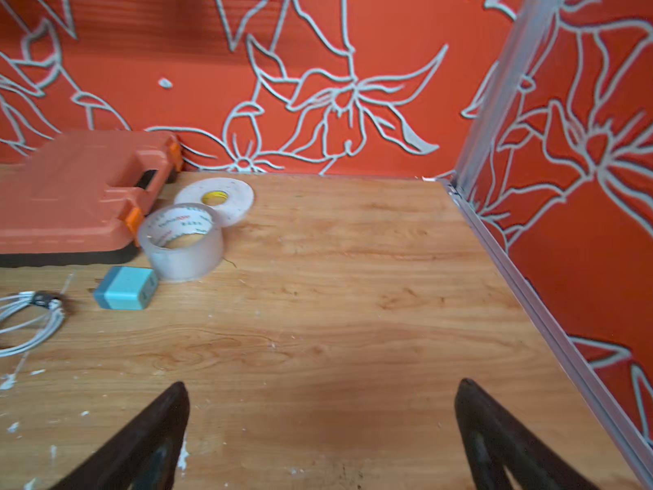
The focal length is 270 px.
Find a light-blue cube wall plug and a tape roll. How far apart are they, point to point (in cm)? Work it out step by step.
Light-blue cube wall plug: pixel (126, 288), depth ≈ 29.3 cm
Tape roll: pixel (183, 264), depth ≈ 32.6 cm
Difference across the image ≈ 4.9 cm
Depth difference = 32.6 - 29.3 = 3.3 cm
Straight-line distance = √(difference across the image² + depth difference²) = √(4.9² + 3.3²) = 5.9 cm
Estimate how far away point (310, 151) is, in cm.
56.4
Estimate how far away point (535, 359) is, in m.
0.300
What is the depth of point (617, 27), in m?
0.318
